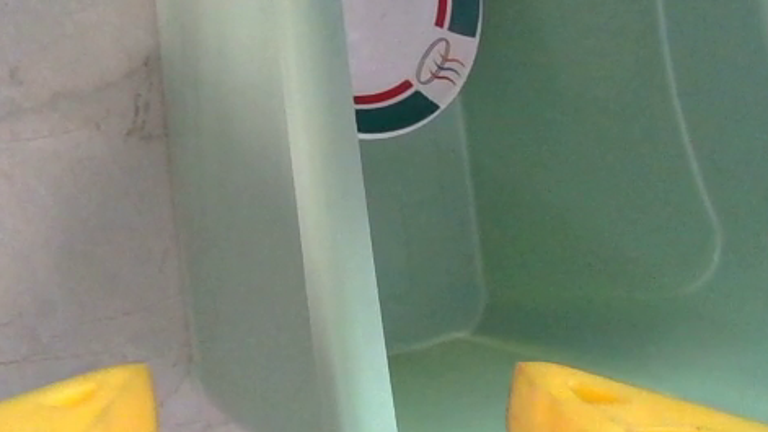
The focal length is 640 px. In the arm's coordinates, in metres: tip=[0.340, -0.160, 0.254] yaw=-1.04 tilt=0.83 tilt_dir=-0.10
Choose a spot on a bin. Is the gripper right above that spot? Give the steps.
Bin: pixel (589, 88)
Going straight down, the gripper lands at: (46, 317)
Gap right in the image ≈ 0.256 m
Gap up in the image ≈ 0.119 m
Image right, in the arm's axes = (cos(yaw), sin(yaw)) = (cos(-1.04), sin(-1.04)) = (0.506, -0.862)
Image up, in the arm's axes = (-sin(yaw), cos(yaw)) = (0.862, 0.506)
Move = gap right * image right + gap up * image up = 0.256 * (0.506, -0.862) + 0.119 * (0.862, 0.506) = (0.232, -0.160) m
Target = tip + move = (0.340, -0.160) + (0.232, -0.160) = (0.572, -0.320) m
Distance to move = sqrt(0.232^2 + (-0.160)^2) = 0.282 m
Lined up (within 0.02 m)? 0.282 >= 0.02, so no
